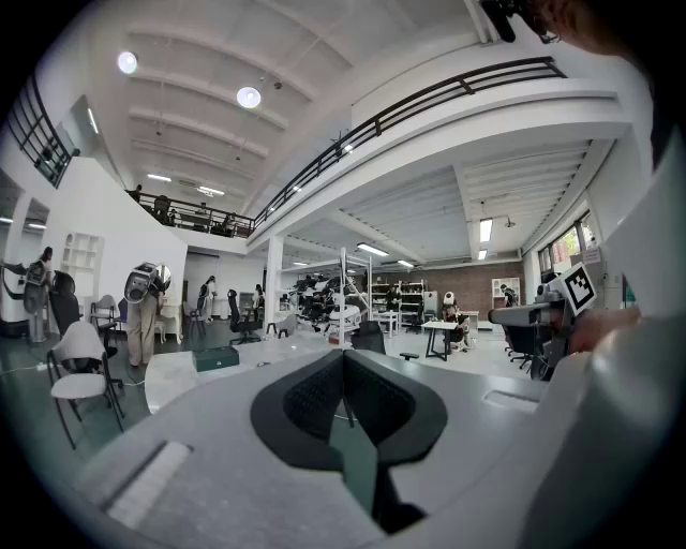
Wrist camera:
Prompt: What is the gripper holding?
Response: Nothing that I can see.

Prompt: Camera distance of the green box at column 215, row 357?
Response: 0.71 m

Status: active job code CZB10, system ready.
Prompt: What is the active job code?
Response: CZB10.

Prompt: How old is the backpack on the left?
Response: Can't tell from the photo.

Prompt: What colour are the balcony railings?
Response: The balcony railings are black.

